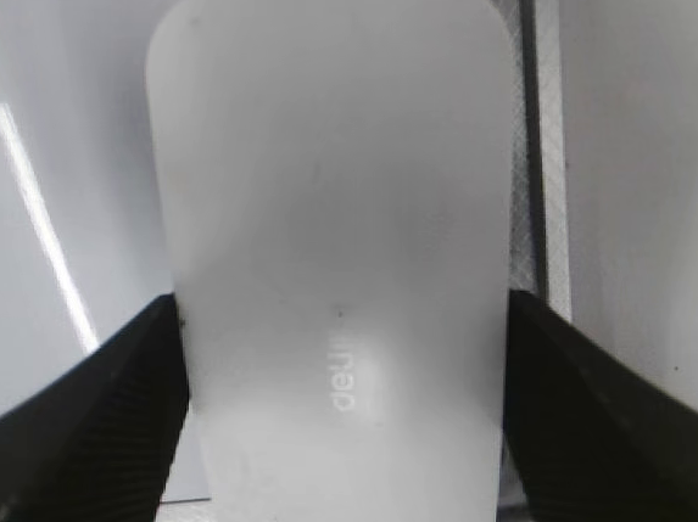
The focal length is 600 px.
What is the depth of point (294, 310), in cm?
10.9
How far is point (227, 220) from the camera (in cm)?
10.4
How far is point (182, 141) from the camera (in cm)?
10.0
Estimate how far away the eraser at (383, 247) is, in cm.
10.6
